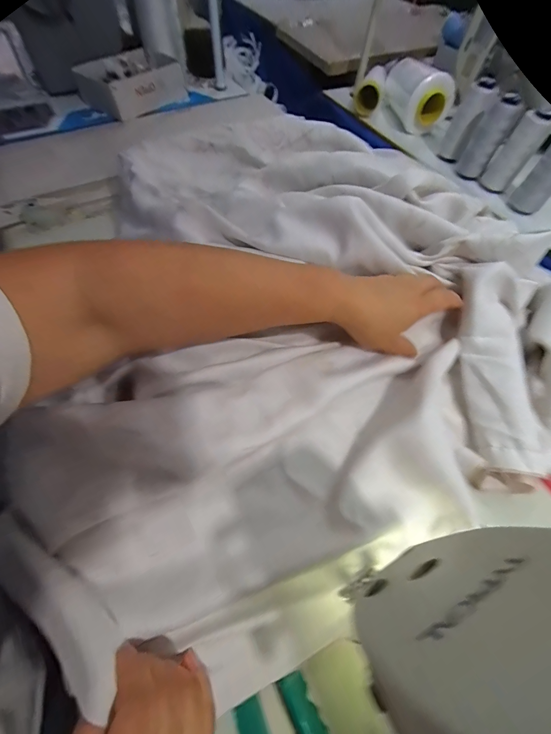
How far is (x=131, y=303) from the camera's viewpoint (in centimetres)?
19.3

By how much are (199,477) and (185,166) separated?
0.479m

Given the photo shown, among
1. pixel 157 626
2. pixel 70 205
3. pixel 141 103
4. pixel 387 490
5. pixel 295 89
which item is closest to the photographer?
pixel 157 626

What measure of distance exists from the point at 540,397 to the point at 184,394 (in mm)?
346

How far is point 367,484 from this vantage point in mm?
252

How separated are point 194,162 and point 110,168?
9.32 inches

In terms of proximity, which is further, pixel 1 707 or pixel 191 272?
pixel 1 707

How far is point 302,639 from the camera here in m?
0.210

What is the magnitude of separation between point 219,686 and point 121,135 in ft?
2.544

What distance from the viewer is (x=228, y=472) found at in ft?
0.868

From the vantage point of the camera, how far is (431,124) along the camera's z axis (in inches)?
23.30

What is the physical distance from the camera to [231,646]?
8.23 inches

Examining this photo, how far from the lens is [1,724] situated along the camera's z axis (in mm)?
253

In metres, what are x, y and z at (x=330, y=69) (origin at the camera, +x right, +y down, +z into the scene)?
(0.127, -0.693, 0.667)

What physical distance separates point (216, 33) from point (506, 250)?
29.29 inches

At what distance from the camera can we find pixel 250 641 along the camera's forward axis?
211mm

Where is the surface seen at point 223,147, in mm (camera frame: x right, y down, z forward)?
(-85, -358, 467)

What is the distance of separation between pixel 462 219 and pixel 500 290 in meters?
0.102

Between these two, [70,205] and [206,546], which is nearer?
[206,546]

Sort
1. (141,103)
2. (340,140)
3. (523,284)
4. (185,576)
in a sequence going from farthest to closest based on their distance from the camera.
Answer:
1. (141,103)
2. (340,140)
3. (523,284)
4. (185,576)

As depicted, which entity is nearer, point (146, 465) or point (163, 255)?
point (163, 255)

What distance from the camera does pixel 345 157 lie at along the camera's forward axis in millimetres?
393

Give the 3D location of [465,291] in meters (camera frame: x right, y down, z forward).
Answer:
(0.207, -0.082, 0.313)
